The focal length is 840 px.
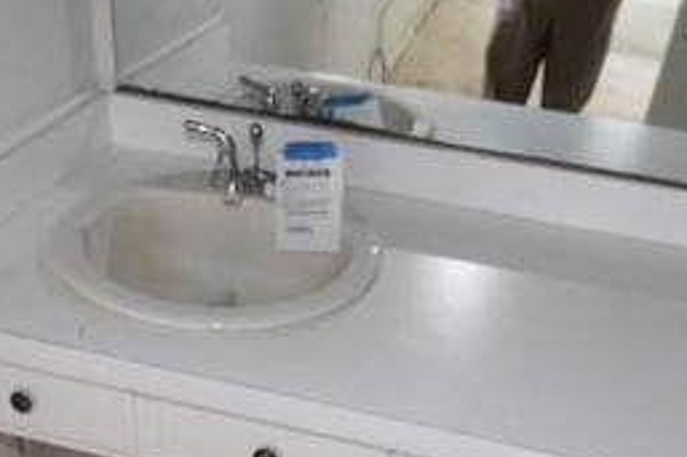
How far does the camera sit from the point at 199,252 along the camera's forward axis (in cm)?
135

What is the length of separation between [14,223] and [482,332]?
0.68m

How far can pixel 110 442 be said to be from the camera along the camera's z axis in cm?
101

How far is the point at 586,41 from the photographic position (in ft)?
4.30

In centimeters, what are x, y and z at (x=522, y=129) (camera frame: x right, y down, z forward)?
(28, -15, 137)

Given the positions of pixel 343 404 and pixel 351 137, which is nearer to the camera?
pixel 343 404

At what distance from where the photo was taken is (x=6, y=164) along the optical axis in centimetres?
119

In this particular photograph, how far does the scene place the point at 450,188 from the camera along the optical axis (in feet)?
4.50

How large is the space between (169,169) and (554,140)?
0.62 metres

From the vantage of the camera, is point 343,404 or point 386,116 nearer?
point 343,404

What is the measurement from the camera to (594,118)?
1.34 metres

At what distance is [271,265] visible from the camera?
132cm

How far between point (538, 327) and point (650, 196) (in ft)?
1.17

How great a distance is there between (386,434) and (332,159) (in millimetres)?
406

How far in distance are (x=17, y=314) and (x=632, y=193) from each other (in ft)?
2.95

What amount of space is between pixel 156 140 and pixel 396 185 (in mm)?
427

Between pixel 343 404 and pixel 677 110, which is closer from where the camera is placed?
pixel 343 404

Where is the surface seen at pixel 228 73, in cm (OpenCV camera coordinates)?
(-20, -26, 150)

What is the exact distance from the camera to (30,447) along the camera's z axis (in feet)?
4.33

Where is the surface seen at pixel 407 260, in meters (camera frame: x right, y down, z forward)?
(0.09, 0.05, 1.19)

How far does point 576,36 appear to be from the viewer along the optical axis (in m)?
1.31
